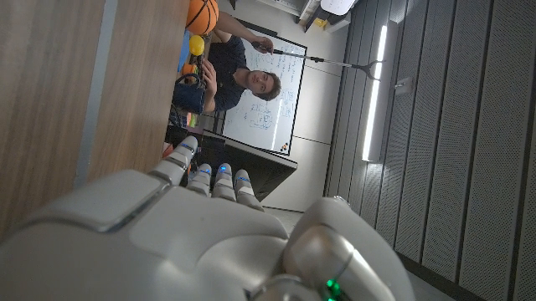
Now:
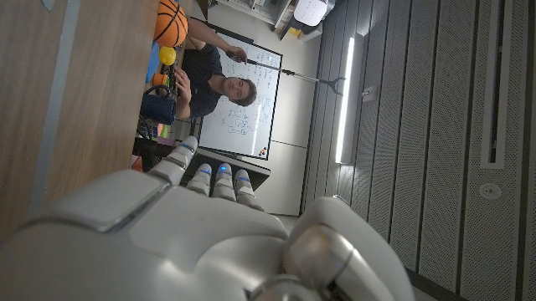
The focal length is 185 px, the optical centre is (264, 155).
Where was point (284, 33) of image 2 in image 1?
[309, 25]
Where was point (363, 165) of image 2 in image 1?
[394, 163]
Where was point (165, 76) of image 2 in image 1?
[194, 66]
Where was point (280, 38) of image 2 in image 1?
[304, 30]
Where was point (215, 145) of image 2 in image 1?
[238, 138]
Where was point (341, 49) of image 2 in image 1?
[371, 39]
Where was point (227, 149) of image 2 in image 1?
[249, 143]
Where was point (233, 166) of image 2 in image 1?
[259, 158]
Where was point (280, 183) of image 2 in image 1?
[301, 179]
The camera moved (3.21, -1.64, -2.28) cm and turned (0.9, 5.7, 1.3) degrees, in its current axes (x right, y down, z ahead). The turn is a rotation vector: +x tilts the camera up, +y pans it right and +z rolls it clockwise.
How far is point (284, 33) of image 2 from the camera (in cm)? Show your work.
Same point in image 1: (309, 25)
Lens distortion: small, but non-square pixels can throw off triangulation
Depth by eye ~ 228.1 cm
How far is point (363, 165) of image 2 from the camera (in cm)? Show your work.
Same point in image 1: (394, 163)
Lens distortion: small
Corrected for the turn = (394, 163) rotated by (-0.9, -5.7, -1.3) degrees = (368, 163)
Parallax in x = 368 - 363 = 5 px, too small to triangulate
Depth by eye ~ 166.4 cm
